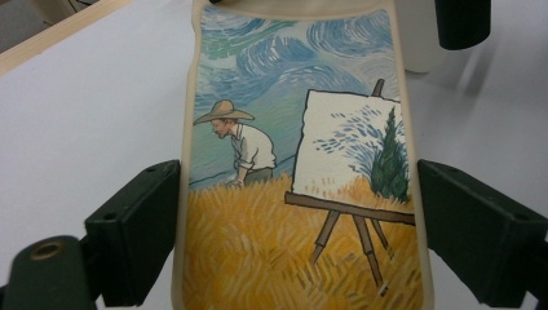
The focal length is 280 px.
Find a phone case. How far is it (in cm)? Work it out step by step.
Location: (301, 235)
Endpoints: (182, 155), (414, 155)
Apparent size = 414 - 182 = 232 px
Actual size: about 7.0 cm
Depth = focal length * actual size / apparent size = 280 * 7.0 / 232 = 8.4 cm
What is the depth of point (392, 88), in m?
0.09
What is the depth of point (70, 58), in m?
0.31
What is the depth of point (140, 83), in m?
0.28
